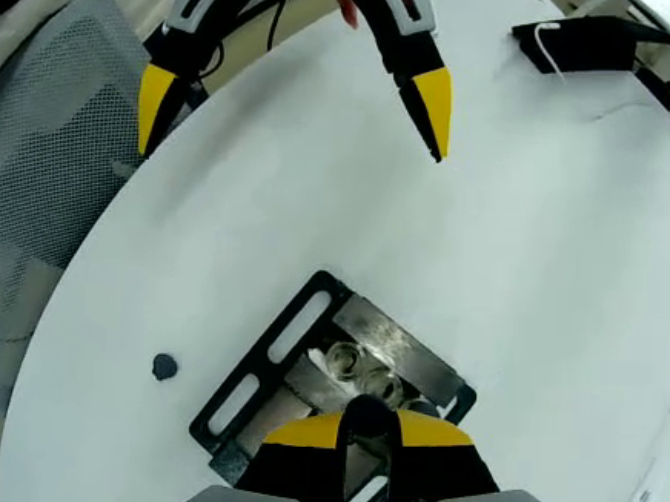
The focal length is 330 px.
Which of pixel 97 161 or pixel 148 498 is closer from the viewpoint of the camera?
pixel 148 498

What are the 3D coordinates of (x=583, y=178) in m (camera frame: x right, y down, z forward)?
(0.222, -0.068, 0.228)

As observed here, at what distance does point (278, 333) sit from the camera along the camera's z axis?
0.201 metres

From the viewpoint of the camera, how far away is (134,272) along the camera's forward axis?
0.218 m

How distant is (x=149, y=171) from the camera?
0.786ft

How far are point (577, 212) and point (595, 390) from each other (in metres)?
0.152

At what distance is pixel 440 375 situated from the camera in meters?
0.155

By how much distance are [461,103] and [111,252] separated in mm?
320

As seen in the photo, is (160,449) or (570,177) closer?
(160,449)

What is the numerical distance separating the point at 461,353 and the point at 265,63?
294mm

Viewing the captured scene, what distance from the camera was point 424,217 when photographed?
221 mm

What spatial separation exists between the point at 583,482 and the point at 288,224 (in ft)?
1.078

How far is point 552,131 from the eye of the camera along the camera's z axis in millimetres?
240

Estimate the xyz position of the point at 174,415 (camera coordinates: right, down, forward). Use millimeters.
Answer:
(-118, 116, 192)

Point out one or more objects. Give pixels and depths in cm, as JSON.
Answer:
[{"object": "dark rubber stopper", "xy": [368, 416], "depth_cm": 11.6}]

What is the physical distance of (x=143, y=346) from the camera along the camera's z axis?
0.205 metres

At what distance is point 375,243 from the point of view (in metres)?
0.218
